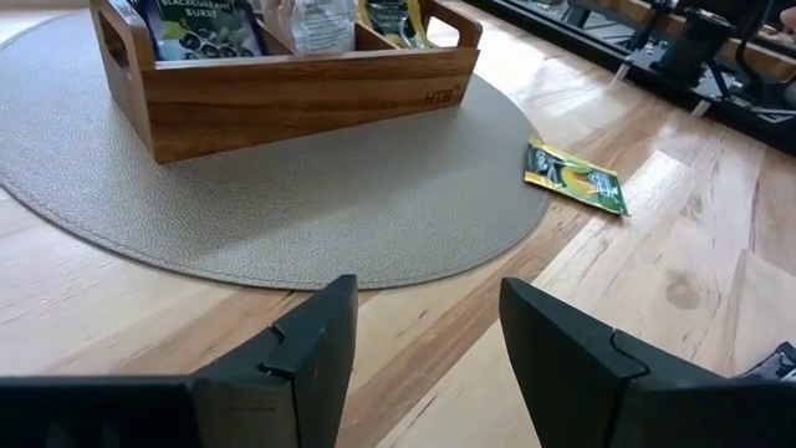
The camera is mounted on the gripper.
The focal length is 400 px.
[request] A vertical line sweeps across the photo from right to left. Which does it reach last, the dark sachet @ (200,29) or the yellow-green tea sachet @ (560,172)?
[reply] The dark sachet.
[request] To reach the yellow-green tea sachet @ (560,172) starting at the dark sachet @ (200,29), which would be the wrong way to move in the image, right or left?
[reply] Left.
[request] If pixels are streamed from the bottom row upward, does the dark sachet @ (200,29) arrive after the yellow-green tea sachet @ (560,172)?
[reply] Yes.
